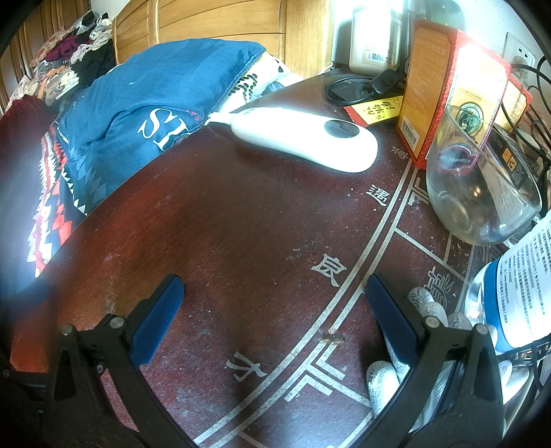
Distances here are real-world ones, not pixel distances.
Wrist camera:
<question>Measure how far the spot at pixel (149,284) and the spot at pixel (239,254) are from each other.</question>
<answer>about 6.2 centimeters</answer>
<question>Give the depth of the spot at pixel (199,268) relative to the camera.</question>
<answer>about 11.9 centimeters</answer>
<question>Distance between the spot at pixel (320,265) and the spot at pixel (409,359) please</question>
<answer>about 7.3 centimeters</answer>
